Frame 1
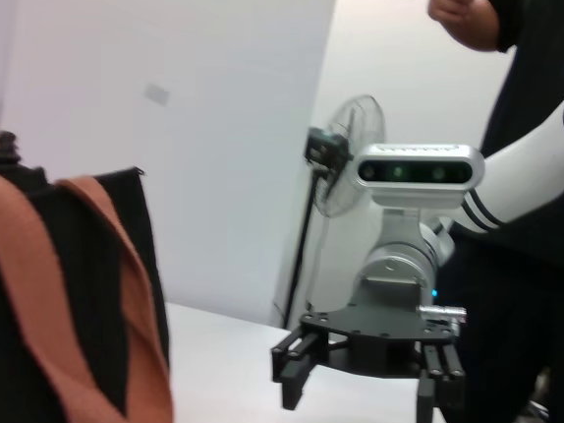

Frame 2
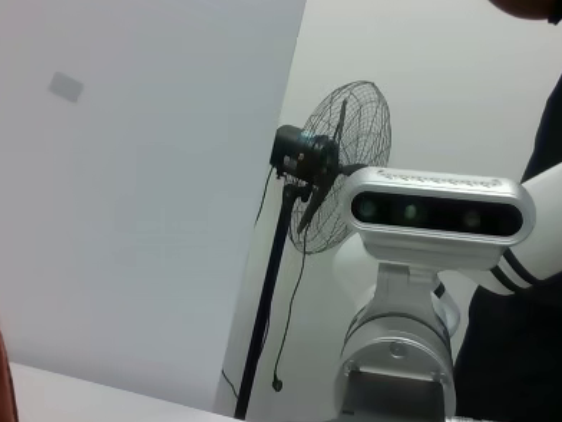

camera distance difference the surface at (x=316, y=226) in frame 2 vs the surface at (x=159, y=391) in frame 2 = 145.5 centimetres.
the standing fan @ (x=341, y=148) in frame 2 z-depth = 228.0 centimetres.
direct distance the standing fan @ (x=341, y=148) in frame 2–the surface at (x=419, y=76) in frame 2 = 26.7 centimetres.
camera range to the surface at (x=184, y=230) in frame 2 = 82.0 centimetres.
